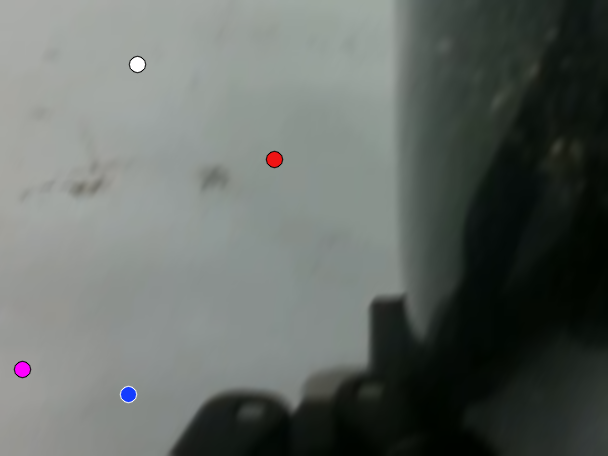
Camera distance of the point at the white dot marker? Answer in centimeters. About 31.0 cm
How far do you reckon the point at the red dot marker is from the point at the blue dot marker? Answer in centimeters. About 7.7 cm
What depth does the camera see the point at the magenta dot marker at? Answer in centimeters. About 25.8 cm
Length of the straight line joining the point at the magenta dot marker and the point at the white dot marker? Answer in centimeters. About 10.1 cm
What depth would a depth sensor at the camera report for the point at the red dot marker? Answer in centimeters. About 28.6 cm
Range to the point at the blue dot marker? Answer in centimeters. About 25.2 cm
